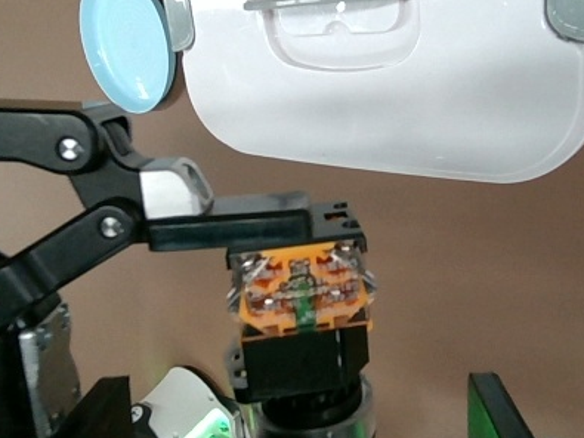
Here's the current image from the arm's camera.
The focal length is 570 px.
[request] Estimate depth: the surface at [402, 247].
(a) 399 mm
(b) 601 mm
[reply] b
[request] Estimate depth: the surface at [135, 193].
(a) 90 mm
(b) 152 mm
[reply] b
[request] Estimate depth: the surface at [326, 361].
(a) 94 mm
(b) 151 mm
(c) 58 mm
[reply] b
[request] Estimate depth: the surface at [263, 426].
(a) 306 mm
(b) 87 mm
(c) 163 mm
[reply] c
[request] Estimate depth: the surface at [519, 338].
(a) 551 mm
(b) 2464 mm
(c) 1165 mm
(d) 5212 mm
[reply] a
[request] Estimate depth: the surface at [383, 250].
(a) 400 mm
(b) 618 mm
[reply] b
